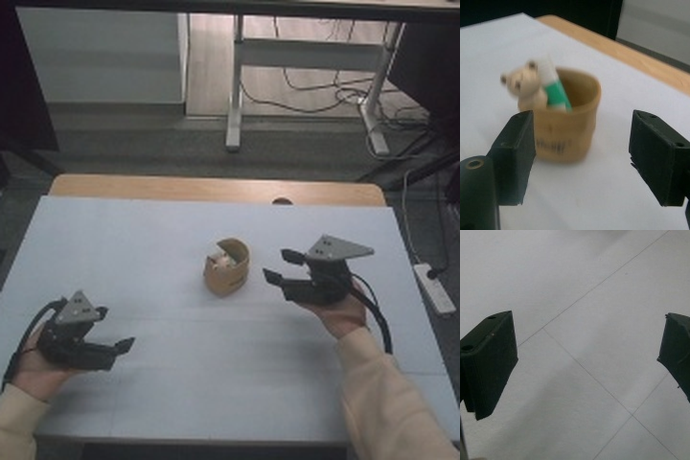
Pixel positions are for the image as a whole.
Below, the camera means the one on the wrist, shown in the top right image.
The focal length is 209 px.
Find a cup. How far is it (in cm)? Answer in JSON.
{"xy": [567, 129], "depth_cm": 18.1}
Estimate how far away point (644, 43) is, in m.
1.64
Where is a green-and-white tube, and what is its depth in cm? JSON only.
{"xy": [552, 86], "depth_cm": 18.3}
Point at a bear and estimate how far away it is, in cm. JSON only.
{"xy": [521, 83], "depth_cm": 16.4}
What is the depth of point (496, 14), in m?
0.82
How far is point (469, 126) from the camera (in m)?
0.26
